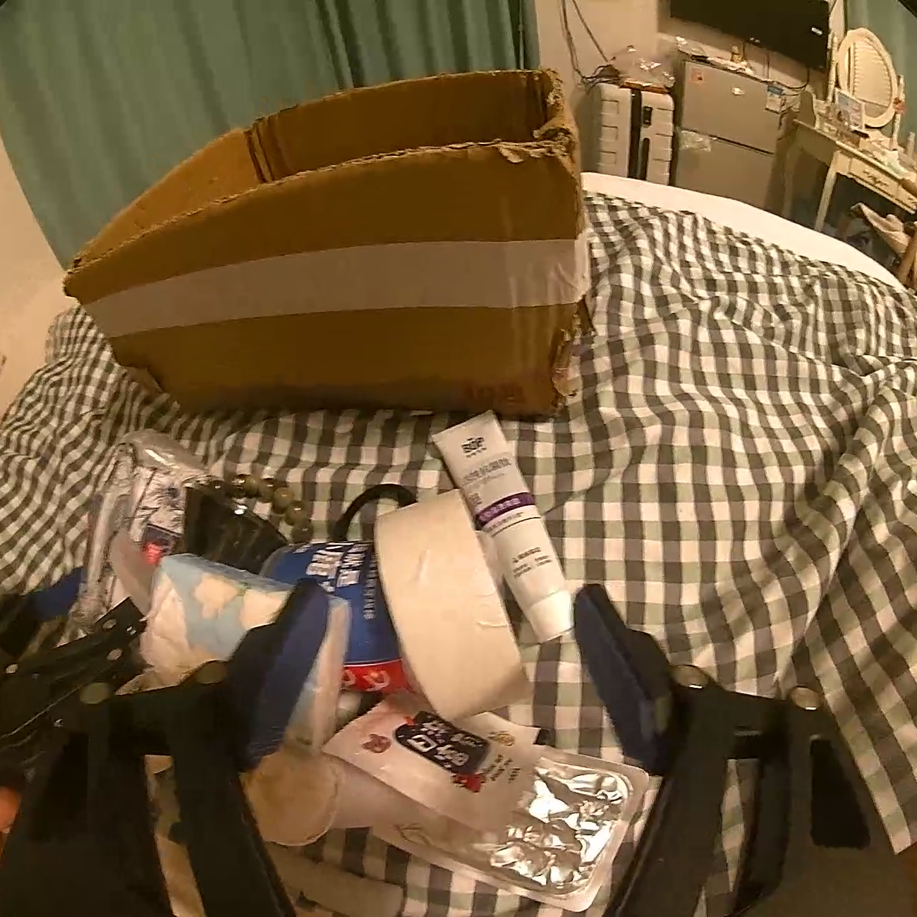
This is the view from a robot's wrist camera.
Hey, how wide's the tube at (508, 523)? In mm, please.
24 millimetres.

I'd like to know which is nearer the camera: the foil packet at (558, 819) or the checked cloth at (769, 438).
The foil packet.

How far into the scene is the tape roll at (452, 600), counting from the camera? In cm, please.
11.4 centimetres.

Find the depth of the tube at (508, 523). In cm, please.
18.5 centimetres.

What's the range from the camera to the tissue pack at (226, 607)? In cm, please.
12.1 centimetres.

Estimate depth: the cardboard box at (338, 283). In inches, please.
6.2 inches.

